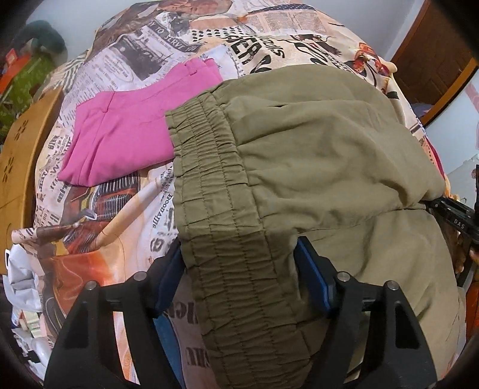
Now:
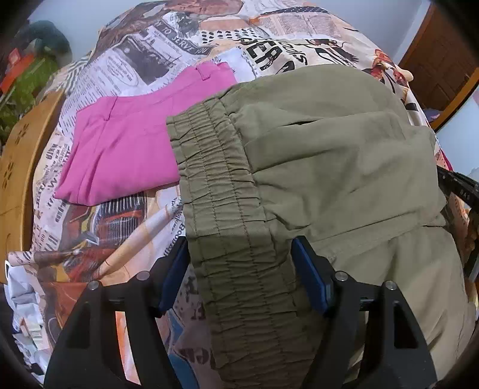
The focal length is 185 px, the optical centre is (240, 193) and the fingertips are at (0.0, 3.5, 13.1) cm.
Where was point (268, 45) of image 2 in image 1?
[250, 41]
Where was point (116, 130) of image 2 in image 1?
[114, 120]
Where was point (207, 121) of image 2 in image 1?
[200, 111]
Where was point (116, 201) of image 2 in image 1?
[113, 182]
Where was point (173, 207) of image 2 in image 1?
[162, 179]
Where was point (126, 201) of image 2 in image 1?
[122, 181]
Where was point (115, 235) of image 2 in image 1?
[111, 210]
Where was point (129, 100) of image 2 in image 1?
[125, 94]
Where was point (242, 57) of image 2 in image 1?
[226, 53]
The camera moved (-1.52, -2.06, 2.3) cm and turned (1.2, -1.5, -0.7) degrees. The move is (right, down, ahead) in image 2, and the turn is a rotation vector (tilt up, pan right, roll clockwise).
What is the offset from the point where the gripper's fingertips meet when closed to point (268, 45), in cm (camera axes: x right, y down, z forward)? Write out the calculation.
In image 1: (250, 41)
Lens distortion: too large to triangulate
Depth by eye ≈ 19.5 cm
Right of the camera ≈ 4.0 cm
Down from the camera ≈ -20.8 cm
Offset = (right, down, depth) − fingertips = (4.0, -20.8, 19.5) − (0.0, 3.5, 13.1) = (4.0, -24.3, 6.4) cm
Between the fingers? no
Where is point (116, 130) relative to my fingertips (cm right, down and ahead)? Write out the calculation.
In image 1: (114, 120)
Lens distortion: too large to triangulate
Depth by eye ≈ 18.2 cm
Right of the camera ≈ -15.4 cm
Down from the camera ≈ -7.9 cm
Offset = (right, down, depth) − fingertips = (-15.4, -7.9, 18.2) − (0.0, 3.5, 13.1) = (-15.4, -11.4, 5.1) cm
Between the fingers? no
